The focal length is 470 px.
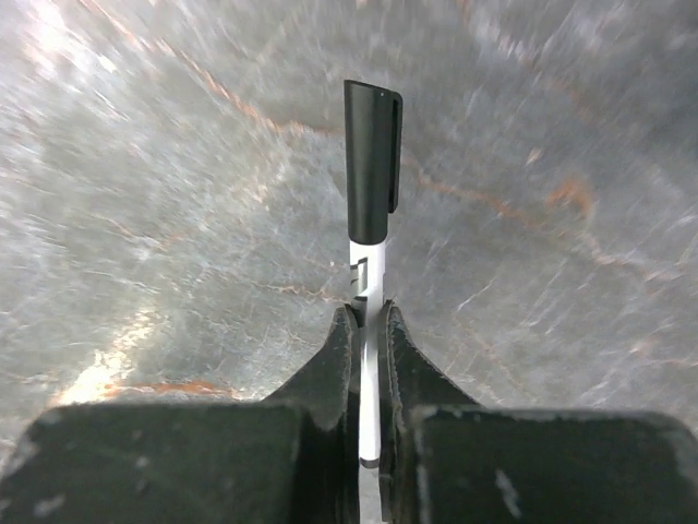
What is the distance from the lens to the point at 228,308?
180 mm

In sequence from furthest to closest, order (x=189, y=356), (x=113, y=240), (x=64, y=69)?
(x=189, y=356) → (x=113, y=240) → (x=64, y=69)

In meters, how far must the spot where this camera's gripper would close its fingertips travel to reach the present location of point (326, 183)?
0.046

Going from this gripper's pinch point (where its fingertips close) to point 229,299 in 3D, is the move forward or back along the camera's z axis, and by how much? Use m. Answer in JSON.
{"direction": "forward", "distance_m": 0.029}

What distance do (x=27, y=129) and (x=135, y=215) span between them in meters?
0.039

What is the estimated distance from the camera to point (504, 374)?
19.8 centimetres

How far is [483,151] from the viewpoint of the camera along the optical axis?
0.152 metres

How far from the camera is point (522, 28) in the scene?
0.134 meters

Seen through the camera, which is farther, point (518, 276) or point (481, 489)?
point (518, 276)

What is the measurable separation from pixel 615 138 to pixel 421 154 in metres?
0.064

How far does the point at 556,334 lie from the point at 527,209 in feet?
0.195

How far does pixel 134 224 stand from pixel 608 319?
0.598 feet

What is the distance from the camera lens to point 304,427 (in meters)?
0.037

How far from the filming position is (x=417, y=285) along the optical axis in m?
0.176

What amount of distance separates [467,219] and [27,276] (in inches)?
6.19

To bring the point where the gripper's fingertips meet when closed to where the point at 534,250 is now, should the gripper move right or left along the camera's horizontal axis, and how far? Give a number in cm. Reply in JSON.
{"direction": "right", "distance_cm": 6.1}

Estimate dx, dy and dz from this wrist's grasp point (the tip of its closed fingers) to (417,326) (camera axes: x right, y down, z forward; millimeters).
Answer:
(20, 8, 36)

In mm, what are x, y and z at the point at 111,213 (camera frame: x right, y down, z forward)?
(-79, -16, 162)

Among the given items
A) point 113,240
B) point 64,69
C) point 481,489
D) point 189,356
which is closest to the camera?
point 481,489

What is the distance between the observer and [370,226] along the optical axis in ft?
0.404

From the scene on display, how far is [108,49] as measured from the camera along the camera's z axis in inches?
5.44

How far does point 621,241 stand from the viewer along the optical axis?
16.8cm

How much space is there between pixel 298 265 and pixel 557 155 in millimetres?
97

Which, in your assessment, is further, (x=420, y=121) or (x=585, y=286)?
(x=585, y=286)

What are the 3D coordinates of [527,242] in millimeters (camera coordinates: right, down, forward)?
(65, -7, 168)

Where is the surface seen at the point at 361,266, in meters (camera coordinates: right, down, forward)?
(0.004, 0.001, 0.129)

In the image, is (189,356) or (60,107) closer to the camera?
(60,107)
